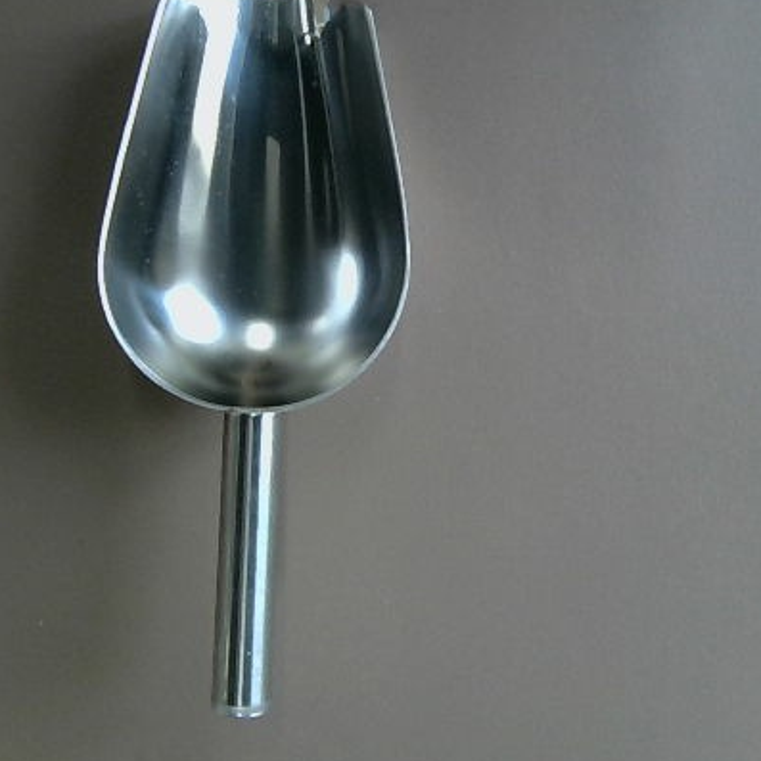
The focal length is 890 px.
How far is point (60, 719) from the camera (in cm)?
32.8
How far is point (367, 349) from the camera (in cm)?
28.2
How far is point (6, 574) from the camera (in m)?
0.323
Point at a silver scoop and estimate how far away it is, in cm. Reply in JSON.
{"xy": [253, 248], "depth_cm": 29.1}
